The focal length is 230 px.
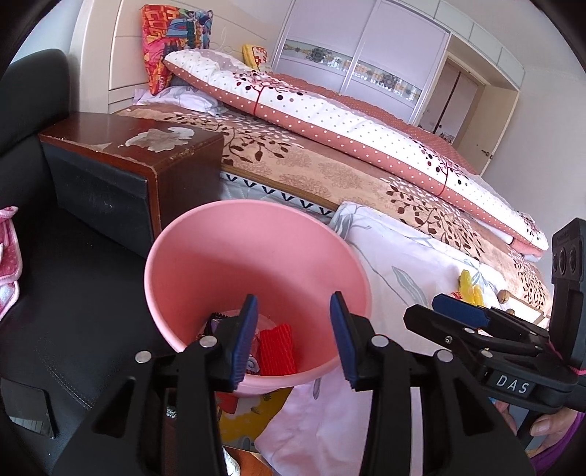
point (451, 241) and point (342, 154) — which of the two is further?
point (342, 154)

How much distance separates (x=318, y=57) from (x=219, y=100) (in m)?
2.120

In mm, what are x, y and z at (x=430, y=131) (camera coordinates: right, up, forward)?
(2190, 1765, 2803)

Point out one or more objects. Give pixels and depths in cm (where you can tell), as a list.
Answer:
- black sofa [55, 311]
- pink bucket [256, 256]: 33.9 cm
- red mesh sleeve [277, 350]
- worn brown nightstand [136, 161]: 21.9 cm

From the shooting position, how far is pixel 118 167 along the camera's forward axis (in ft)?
0.734

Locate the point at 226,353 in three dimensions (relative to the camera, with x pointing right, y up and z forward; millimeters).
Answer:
(-25, -42, 74)

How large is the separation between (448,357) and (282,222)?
0.861ft

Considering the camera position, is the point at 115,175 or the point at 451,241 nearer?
the point at 115,175

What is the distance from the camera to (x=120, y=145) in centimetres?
23.9

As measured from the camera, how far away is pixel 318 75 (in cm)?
203.8

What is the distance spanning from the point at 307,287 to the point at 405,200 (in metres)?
0.366

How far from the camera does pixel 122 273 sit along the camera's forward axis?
305mm

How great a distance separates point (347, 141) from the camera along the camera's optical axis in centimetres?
57.1

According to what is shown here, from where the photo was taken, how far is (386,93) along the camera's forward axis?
1969mm

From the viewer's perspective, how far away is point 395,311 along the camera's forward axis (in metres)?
0.264

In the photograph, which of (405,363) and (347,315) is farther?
(347,315)

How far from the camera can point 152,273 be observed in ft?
0.548

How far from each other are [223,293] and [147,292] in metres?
0.213
